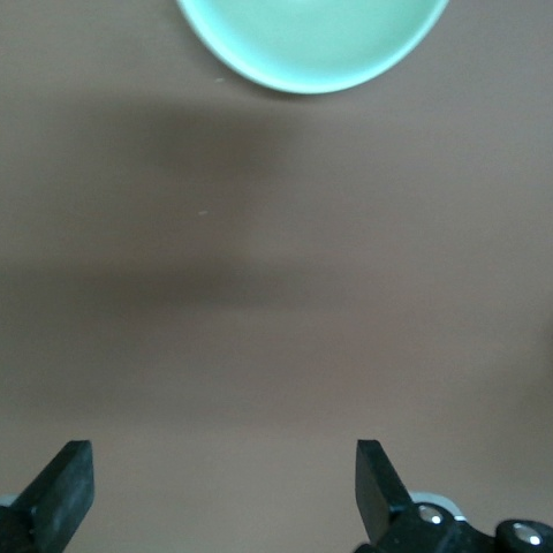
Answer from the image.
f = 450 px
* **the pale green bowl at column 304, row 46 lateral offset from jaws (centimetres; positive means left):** -3.8
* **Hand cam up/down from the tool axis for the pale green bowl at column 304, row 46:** up
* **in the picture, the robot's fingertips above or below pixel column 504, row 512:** above
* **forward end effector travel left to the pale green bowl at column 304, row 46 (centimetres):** 9.5
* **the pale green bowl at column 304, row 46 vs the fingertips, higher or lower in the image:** higher
